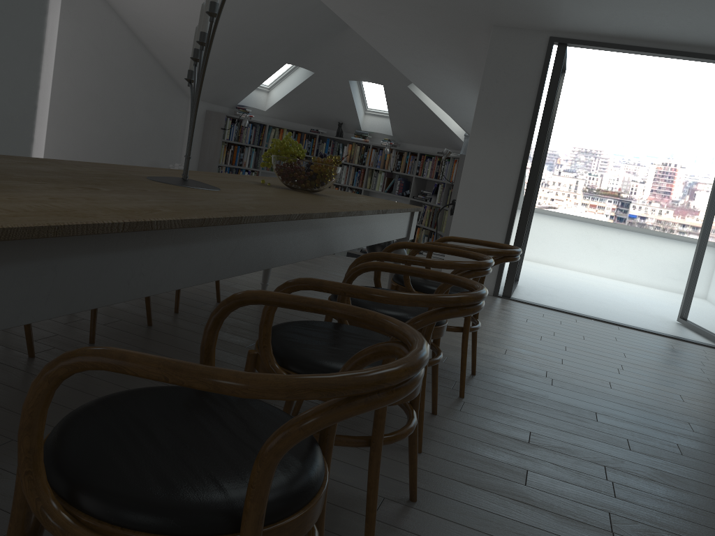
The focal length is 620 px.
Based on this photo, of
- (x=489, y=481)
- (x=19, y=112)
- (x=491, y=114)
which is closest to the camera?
(x=489, y=481)

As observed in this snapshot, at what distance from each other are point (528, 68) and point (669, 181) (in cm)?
1664

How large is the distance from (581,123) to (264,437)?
22253 millimetres

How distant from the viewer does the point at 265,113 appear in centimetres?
1041

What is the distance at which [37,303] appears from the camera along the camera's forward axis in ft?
3.58

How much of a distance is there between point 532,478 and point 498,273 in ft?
12.2

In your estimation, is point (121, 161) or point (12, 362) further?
point (121, 161)

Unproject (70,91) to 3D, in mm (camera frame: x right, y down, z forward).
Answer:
(-3294, -1821, 7113)

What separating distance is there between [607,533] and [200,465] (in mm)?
1529

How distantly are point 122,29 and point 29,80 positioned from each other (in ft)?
4.41

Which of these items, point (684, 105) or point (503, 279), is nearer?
point (503, 279)

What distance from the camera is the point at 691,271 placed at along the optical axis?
6205mm

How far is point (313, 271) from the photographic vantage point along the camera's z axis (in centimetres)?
537

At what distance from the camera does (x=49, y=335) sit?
2737 millimetres

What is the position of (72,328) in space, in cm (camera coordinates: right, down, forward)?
(-133, 37, 288)

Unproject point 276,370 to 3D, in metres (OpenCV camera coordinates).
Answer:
(-0.20, 0.30, 1.54)

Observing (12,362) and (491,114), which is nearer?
(12,362)

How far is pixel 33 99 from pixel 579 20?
227 inches

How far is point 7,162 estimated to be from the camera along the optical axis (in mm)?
1882

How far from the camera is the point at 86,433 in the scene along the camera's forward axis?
3.25 feet

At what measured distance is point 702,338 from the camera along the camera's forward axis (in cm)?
565

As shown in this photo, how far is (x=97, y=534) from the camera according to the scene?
0.83 metres

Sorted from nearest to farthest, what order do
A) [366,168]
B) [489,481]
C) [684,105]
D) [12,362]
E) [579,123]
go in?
[489,481], [12,362], [366,168], [684,105], [579,123]
